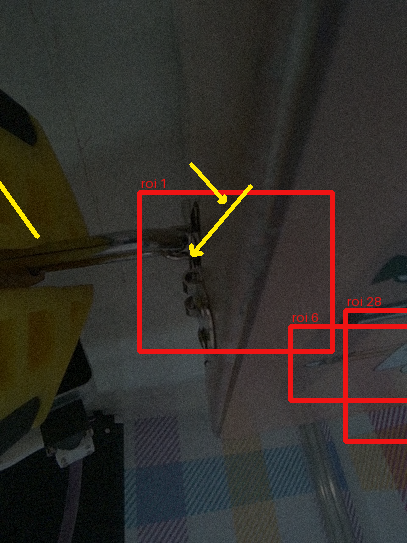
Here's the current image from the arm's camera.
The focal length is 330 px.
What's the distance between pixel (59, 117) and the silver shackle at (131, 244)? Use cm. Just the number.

6.3

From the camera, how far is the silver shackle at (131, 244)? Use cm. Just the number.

7.7

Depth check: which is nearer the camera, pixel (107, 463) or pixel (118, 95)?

pixel (118, 95)

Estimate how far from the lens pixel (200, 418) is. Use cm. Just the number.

69.9

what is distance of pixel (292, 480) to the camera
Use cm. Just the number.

68.1

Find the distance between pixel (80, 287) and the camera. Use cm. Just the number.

8.0

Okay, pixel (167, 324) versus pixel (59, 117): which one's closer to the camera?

pixel (59, 117)

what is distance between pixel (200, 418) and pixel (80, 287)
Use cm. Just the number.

69.4

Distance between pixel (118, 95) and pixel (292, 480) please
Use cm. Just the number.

79.0

